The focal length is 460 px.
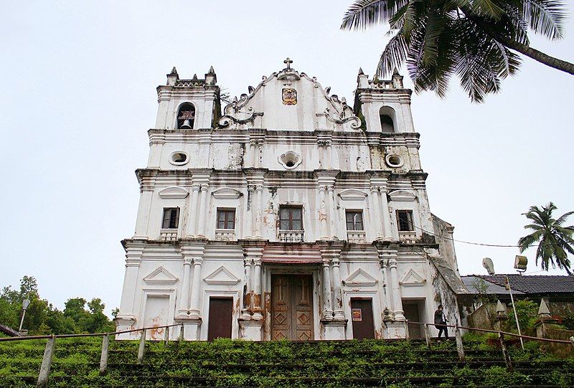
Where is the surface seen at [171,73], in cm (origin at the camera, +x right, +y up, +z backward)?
(-613, 641, -2433)

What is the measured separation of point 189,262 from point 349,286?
683 centimetres

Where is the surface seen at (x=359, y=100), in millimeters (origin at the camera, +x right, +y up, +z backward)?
(3844, 5011, -24375)

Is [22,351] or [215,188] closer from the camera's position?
[22,351]

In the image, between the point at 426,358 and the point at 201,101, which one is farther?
the point at 201,101

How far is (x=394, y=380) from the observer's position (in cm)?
930

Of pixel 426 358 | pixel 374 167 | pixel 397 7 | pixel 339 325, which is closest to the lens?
pixel 426 358

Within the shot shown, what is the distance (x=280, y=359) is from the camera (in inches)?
472

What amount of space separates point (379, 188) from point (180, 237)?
9307 millimetres

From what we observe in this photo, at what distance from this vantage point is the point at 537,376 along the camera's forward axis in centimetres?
949

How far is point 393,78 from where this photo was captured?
2506 cm

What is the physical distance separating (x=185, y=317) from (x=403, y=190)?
37.2ft

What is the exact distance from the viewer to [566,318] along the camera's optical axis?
17781 millimetres

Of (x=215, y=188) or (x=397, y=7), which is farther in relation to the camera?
(x=215, y=188)

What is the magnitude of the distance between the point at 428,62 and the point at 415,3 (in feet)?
6.71

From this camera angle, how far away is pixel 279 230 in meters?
20.2

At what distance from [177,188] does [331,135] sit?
7.82m

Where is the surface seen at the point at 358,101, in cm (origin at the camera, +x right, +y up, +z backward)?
(386, 500, -2472)

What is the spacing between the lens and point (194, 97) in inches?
928

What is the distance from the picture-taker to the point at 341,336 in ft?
59.1

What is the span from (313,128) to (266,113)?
251 cm

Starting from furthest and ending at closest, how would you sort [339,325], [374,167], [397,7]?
1. [374,167]
2. [339,325]
3. [397,7]

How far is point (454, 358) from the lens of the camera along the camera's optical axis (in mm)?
11648
